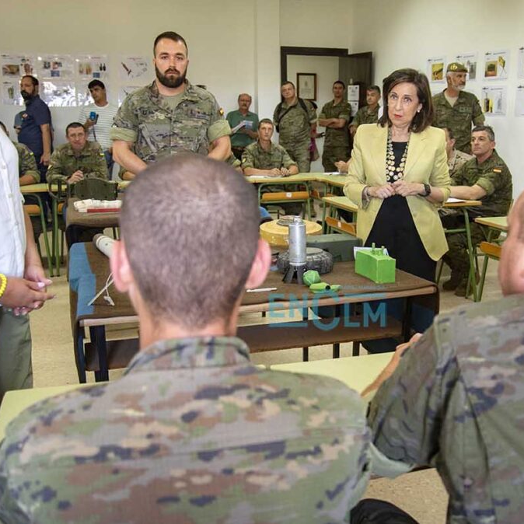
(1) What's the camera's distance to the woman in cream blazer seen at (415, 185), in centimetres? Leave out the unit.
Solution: 283.6
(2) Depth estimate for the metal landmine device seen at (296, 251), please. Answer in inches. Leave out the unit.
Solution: 92.7
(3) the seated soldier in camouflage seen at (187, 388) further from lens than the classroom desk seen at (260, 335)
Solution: no
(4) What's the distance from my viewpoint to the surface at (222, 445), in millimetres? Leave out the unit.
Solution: 1113
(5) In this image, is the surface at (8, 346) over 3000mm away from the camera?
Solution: no
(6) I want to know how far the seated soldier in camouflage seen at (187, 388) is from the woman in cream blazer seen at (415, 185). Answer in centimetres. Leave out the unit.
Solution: 184.4
